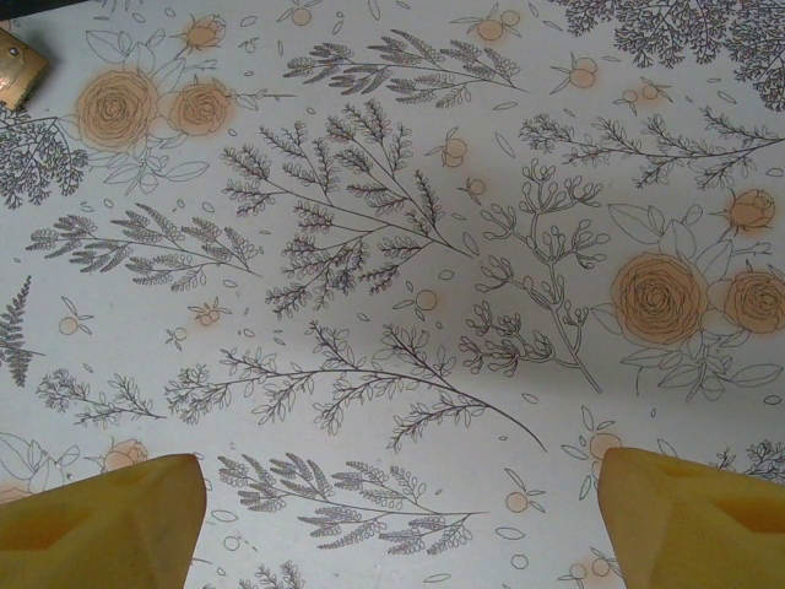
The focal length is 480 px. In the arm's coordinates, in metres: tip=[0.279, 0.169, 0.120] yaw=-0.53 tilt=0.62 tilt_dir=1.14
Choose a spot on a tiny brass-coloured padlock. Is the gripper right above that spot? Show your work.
Tiny brass-coloured padlock: at (22, 66)
Going straight down, the gripper lands at: (416, 425)
Gap right in the image ≈ -0.175 m
Gap up in the image ≈ 0.162 m
Image right, in the arm's axes = (cos(yaw), sin(yaw)) = (cos(-0.53), sin(-0.53)) = (0.863, -0.506)
Image up, in the arm's axes = (-sin(yaw), cos(yaw)) = (0.506, 0.863)
Move = gap right × image right + gap up × image up = -0.175 × (0.863, -0.506) + 0.162 × (0.506, 0.863) = (-0.069, 0.228) m
Goal = tip + move = (0.279, 0.169) + (-0.069, 0.228) = (0.210, 0.397) m
Length of the move = √((-0.069)² + 0.228²) = 0.238 m
Lined up (within 0.02 m)? 0.238 ≥ 0.02, so no
